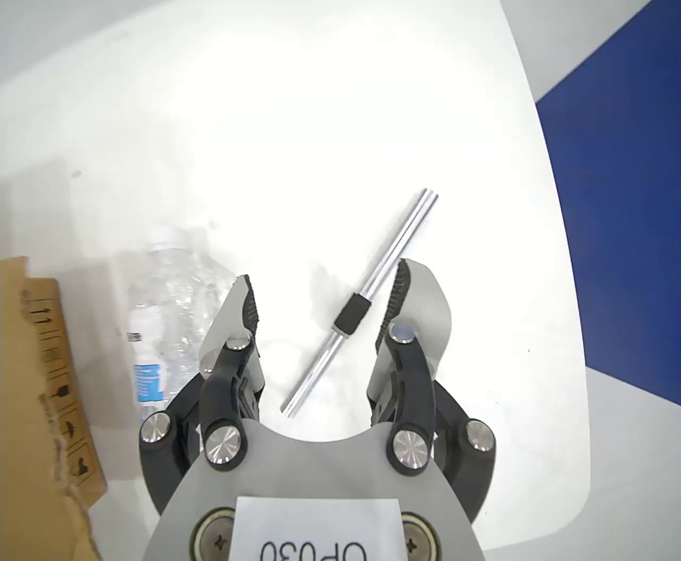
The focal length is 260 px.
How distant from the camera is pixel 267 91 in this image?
0.226 m

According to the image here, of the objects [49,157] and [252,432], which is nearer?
[252,432]

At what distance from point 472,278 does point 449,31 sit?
0.221 meters

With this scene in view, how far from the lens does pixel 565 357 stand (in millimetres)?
209

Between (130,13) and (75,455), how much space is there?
0.449m

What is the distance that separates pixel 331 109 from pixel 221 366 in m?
0.230

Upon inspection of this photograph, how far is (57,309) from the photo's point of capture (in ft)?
0.794

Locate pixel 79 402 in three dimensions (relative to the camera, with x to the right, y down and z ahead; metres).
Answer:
(-0.246, 0.132, 0.247)

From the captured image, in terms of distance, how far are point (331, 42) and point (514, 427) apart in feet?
1.263

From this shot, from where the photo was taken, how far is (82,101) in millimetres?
241

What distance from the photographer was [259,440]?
0.210ft

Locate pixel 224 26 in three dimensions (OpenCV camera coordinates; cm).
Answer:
(-9.2, -23.2, 22.6)

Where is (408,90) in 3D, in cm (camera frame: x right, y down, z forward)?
(7.5, -16.0, 21.4)

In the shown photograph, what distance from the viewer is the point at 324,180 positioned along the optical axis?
0.224 m

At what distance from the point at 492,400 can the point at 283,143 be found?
0.971 ft

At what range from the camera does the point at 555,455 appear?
211 millimetres

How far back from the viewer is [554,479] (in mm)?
211

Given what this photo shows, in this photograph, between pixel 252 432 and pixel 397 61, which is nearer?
pixel 252 432

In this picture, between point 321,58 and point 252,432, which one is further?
point 321,58

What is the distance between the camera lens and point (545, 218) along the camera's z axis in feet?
0.684

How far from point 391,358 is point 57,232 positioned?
13.42 inches
